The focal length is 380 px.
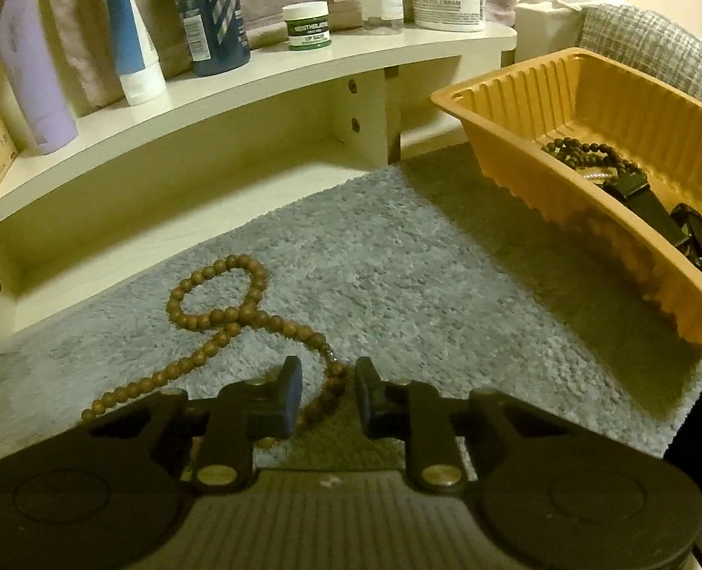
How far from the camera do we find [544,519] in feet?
0.149

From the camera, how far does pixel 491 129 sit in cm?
19.7

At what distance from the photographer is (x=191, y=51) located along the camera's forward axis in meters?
0.190

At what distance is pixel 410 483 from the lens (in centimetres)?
6.0

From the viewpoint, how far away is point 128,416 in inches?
2.95

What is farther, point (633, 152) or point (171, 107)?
point (633, 152)

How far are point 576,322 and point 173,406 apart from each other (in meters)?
0.181

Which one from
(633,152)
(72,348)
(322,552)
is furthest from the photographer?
(633,152)

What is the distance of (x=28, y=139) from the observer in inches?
7.15

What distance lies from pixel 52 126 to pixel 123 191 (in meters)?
0.107

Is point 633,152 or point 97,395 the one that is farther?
point 633,152

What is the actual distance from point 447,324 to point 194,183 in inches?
9.02

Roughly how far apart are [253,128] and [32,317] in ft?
0.758

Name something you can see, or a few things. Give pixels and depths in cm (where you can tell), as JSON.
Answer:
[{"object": "shelf", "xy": [258, 80], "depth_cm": 18.4}, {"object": "tray", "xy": [597, 214]}, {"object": "grey mat", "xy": [417, 276], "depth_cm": 20.1}, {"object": "beads", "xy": [217, 314], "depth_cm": 18.8}]

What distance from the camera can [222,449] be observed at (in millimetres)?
67

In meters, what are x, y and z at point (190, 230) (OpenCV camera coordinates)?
(-0.114, -0.038, 0.253)

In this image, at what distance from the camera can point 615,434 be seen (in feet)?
0.425

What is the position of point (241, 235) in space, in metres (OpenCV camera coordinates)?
(-0.069, -0.031, 0.233)
